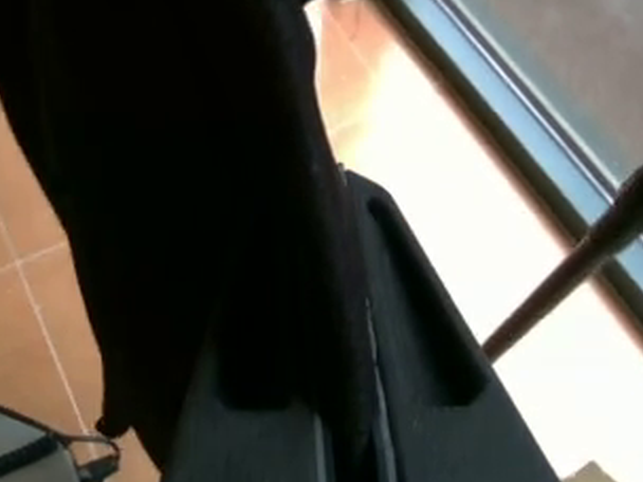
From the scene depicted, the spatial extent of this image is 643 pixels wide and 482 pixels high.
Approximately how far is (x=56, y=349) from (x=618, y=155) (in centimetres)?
106.6

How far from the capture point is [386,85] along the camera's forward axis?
1.374 metres

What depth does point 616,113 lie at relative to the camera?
1.292m

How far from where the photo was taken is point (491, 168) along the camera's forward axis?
1.309 metres

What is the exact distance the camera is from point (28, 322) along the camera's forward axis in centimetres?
110.6

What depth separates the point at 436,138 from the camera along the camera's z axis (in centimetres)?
132.8

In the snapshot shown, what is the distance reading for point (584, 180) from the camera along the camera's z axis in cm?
129.0

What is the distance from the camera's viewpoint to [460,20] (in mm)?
1414

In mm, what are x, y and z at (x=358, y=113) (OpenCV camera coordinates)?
(67, -251, 1342)

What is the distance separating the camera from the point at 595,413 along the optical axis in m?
1.149

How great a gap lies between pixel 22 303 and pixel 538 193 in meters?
0.942

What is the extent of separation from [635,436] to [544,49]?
0.723m

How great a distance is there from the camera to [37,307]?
1.117 m

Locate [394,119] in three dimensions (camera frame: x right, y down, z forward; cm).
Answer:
(13.6, -23.8, 134.1)

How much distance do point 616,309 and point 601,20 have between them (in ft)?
1.656

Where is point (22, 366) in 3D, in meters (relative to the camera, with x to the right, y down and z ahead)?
(-0.490, 0.205, 1.077)

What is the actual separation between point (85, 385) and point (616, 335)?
2.923 ft

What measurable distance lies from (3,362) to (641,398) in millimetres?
1047
